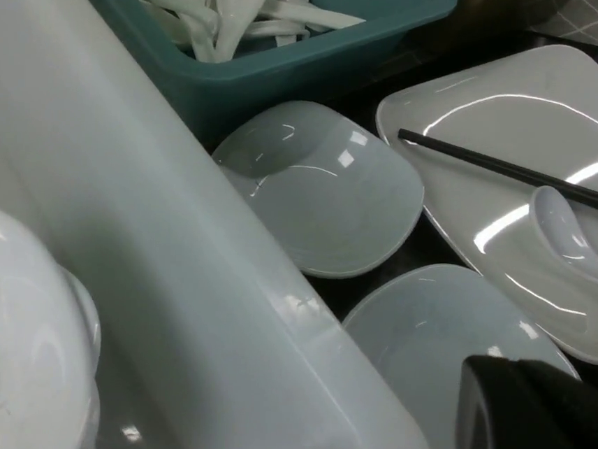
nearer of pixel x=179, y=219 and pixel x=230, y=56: pixel x=179, y=219
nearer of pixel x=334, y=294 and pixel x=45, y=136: pixel x=45, y=136
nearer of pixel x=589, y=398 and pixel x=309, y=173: pixel x=589, y=398
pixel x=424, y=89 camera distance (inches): 19.3
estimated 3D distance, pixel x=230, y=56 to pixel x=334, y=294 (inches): 7.8
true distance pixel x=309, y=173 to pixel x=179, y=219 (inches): 8.2
